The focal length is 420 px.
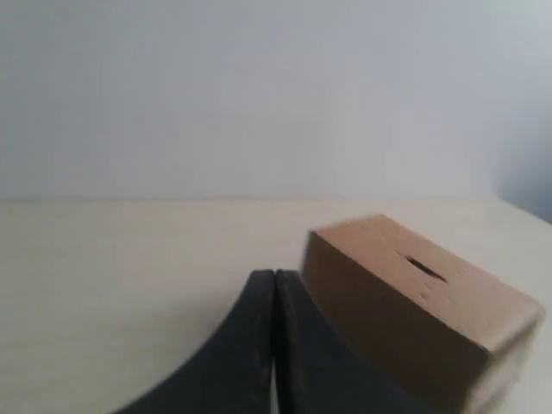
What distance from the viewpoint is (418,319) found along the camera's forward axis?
0.370 m

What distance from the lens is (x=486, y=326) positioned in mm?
360

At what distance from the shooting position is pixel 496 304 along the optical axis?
395 millimetres

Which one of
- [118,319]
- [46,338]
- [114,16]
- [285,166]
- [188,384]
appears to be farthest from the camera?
[285,166]

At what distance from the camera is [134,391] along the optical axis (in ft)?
1.185

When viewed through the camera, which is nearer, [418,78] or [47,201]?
[47,201]

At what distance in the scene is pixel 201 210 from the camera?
0.698 metres

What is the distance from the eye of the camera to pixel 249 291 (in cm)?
10.1

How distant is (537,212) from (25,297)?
120.0cm

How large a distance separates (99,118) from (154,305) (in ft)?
0.949

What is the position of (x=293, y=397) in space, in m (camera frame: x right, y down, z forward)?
(0.003, 0.031, 0.064)

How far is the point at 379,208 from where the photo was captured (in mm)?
856

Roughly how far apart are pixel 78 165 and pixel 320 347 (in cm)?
61.6

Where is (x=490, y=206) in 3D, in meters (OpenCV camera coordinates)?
(0.502, 0.043, 0.997)

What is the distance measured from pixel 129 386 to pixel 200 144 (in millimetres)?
397

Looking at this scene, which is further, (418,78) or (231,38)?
(418,78)

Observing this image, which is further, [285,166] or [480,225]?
[480,225]

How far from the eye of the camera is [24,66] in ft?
1.770

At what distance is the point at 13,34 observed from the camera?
0.520 m

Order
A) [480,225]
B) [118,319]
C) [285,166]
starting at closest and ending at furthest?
1. [118,319]
2. [285,166]
3. [480,225]

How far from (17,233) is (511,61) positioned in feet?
3.030

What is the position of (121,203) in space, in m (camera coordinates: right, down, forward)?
(-0.239, 0.025, 0.664)

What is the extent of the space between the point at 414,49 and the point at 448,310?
0.536 metres
